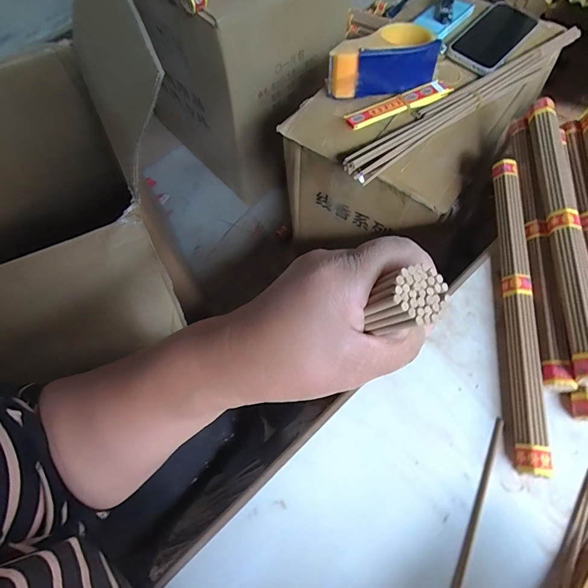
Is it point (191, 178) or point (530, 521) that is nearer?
point (530, 521)

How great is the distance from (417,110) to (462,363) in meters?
0.361

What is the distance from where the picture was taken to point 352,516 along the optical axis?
0.976ft

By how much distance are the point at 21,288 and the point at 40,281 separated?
2.4cm

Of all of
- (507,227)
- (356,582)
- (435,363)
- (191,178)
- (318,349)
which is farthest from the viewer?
(191,178)

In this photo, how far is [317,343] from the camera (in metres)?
0.158

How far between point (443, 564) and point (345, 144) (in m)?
0.470

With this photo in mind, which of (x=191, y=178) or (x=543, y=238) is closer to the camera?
(x=543, y=238)

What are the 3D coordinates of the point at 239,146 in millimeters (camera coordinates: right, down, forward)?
(-118, -319, 795)

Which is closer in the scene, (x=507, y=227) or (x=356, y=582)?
(x=356, y=582)

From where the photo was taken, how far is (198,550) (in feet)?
0.951

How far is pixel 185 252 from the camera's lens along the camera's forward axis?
0.958 meters

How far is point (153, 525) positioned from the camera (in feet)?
1.101

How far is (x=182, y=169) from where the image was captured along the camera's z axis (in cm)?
99.0

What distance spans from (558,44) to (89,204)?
0.963m

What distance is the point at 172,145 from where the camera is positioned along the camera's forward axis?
3.288 feet

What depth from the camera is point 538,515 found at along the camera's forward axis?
293 millimetres

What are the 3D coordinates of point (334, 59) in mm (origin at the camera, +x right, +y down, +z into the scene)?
(53, -312, 490)

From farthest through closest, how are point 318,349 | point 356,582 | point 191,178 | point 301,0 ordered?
point 191,178
point 301,0
point 356,582
point 318,349

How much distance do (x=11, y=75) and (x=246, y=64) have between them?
0.379 meters

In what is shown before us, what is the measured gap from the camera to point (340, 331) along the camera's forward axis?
0.156 m

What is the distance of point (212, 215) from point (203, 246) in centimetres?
8.5

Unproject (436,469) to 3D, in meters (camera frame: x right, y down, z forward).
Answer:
(0.119, 0.147, 0.308)
